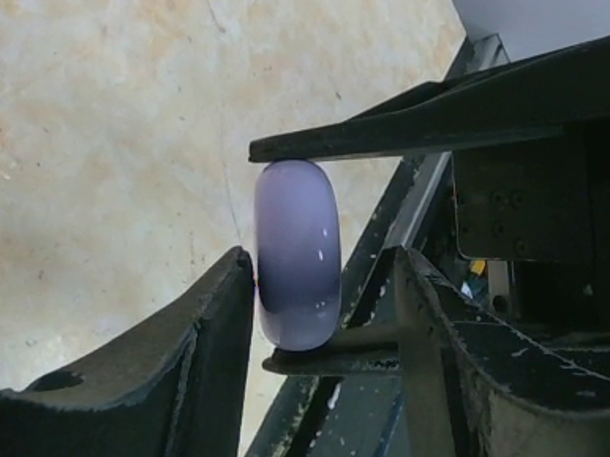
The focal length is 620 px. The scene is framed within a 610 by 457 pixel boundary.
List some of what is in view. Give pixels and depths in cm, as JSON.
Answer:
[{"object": "charging case", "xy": [299, 234], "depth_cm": 14.3}]

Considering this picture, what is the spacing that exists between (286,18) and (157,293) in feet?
0.732

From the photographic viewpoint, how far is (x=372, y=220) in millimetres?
483

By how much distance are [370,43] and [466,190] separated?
34.1 cm

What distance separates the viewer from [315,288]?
145 mm

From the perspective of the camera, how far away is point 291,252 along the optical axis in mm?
143

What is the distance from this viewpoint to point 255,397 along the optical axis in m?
0.355

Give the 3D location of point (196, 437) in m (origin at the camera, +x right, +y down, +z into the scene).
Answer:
(-0.016, 0.032, 0.097)

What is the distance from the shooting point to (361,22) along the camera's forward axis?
507 mm

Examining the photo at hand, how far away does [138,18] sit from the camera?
32.8 centimetres

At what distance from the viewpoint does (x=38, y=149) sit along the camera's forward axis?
0.276 meters

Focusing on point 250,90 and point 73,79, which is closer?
point 73,79

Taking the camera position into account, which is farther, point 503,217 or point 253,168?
point 253,168

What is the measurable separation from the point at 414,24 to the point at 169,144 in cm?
34.5

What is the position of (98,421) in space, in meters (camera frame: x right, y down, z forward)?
(-0.018, 0.017, 0.057)

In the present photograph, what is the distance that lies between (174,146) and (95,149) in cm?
4.9

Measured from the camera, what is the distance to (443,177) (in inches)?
22.31

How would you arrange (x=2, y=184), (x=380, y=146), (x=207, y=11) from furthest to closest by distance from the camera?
(x=207, y=11), (x=2, y=184), (x=380, y=146)
